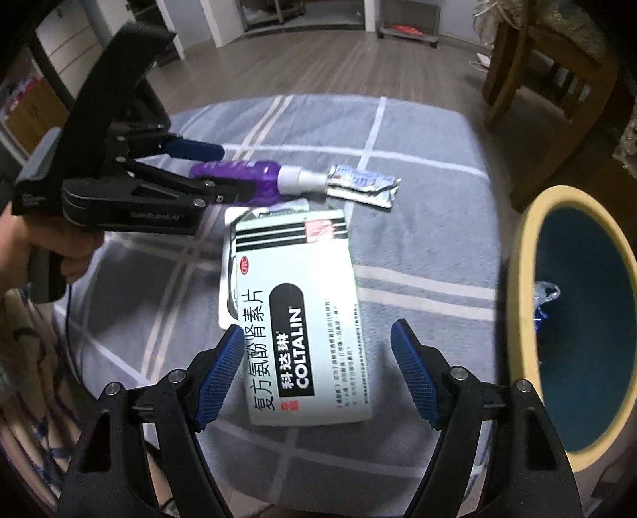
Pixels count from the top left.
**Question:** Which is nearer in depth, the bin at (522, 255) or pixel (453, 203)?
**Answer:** bin at (522, 255)

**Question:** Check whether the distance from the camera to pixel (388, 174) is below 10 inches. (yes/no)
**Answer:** yes

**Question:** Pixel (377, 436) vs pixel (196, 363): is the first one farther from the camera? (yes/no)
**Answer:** yes

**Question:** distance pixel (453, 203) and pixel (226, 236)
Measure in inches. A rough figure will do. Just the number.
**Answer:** 7

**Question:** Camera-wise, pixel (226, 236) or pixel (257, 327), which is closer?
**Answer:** pixel (257, 327)

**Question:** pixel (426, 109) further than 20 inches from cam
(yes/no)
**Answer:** no

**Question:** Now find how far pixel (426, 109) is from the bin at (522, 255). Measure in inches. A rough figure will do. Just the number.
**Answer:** 8

